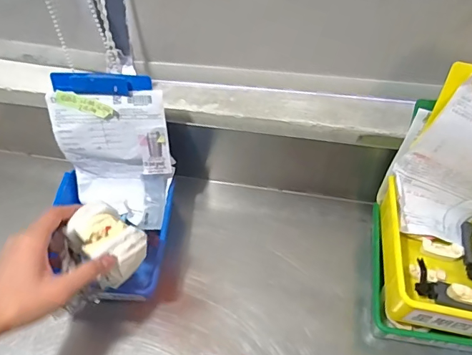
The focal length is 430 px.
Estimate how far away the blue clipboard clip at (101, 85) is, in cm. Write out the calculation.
Endpoints: (51, 82), (152, 86)
Physical size: about 12.1 cm
Apparent size = sqrt((152 - 51)^2 + (86 - 82)^2) = 101 px
Distance = focal length * physical size / apparent size = 430 * 12.1 / 101 = 51.5 cm
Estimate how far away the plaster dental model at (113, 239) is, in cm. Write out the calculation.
Endpoints: (74, 213), (134, 272)
Physical size: about 9.4 cm
Apparent size = sqrt((134 - 74)^2 + (272 - 213)^2) = 84 px
Distance = focal length * physical size / apparent size = 430 * 9.4 / 84 = 48.1 cm
